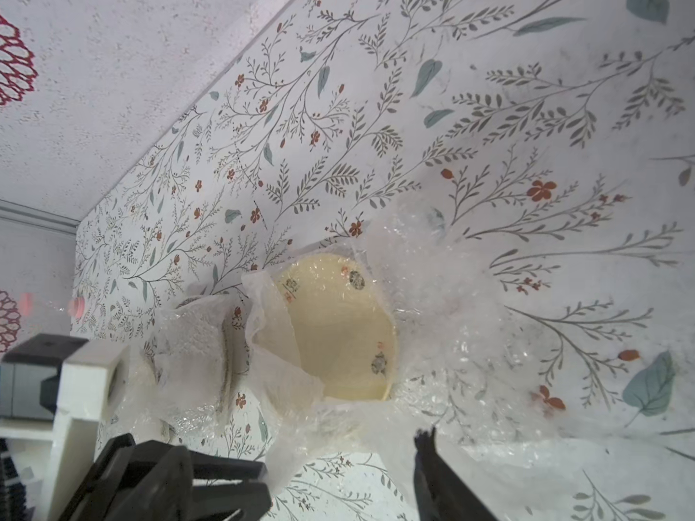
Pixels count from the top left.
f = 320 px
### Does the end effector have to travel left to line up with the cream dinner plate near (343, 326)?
nope

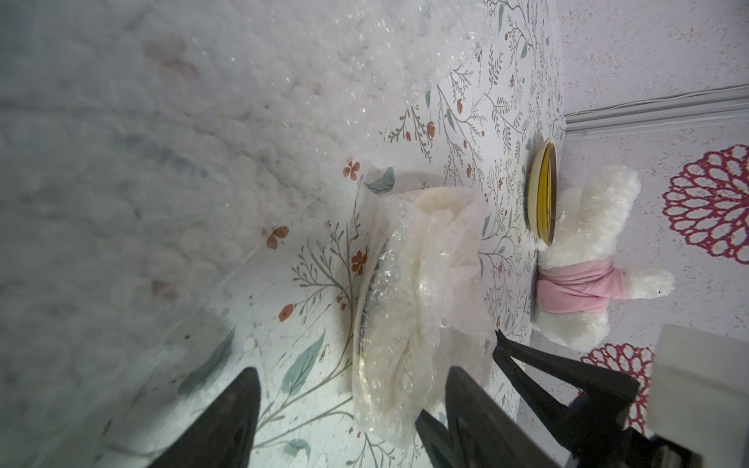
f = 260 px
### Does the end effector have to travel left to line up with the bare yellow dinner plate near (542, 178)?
nope

